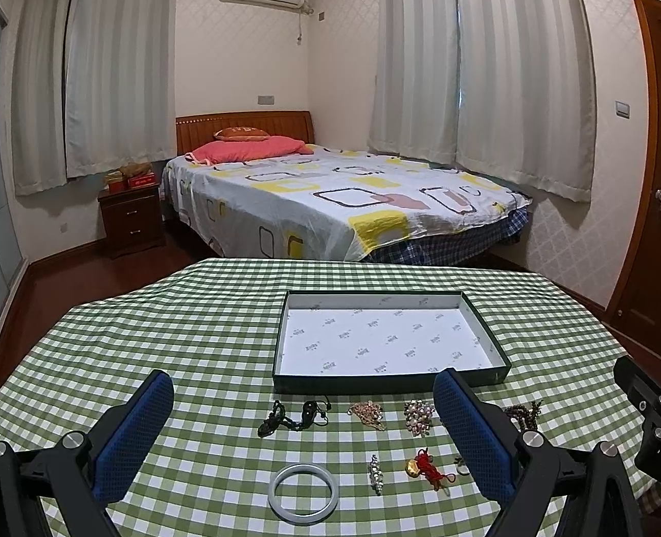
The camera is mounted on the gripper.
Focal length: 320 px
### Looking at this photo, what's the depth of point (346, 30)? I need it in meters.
2.3

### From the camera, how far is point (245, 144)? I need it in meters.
2.2

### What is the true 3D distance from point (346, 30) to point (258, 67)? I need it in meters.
0.9

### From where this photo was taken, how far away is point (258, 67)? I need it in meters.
2.5

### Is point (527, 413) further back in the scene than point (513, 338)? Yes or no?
no

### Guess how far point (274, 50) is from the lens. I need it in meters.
2.5

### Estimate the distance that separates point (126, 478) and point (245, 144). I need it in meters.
2.4

